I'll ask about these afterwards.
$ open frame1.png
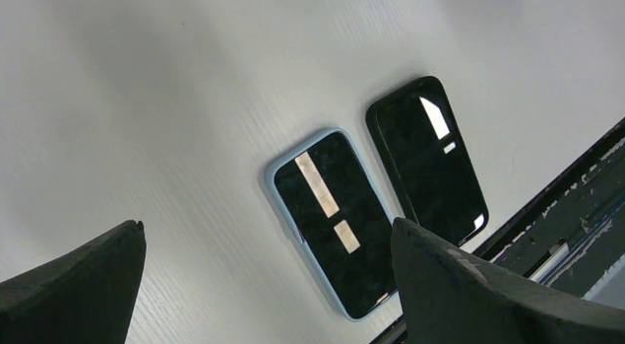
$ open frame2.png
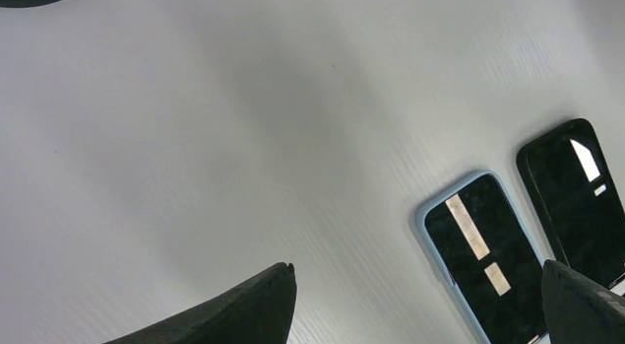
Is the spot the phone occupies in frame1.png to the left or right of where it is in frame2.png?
left
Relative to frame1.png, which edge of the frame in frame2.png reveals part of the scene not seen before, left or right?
left
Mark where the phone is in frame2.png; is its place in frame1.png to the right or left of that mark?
left
